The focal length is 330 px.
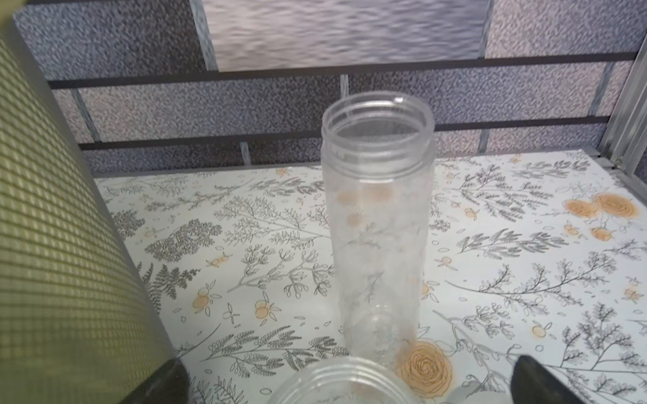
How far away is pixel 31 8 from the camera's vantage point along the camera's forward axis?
400 mm

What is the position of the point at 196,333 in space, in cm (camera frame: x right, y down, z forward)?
(-10.2, 10.0, 27.9)

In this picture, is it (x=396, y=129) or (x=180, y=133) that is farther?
(x=180, y=133)

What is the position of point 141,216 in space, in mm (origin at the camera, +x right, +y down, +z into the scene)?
(-211, 15, 401)

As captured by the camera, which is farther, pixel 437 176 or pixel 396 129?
pixel 437 176

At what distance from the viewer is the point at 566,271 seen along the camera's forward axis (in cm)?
28.9

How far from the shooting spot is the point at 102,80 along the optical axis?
0.45 m

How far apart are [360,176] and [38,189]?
4.38 inches

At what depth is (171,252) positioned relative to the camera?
0.35 m

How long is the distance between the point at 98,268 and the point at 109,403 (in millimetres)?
54

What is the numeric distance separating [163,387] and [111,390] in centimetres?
7.8

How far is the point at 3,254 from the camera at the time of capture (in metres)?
0.10

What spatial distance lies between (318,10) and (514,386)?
408 millimetres

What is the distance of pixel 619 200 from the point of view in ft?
1.16

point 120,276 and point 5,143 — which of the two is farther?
point 120,276

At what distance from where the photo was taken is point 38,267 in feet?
0.36

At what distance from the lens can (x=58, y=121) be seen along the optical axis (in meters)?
0.12

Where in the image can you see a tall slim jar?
(378, 223)
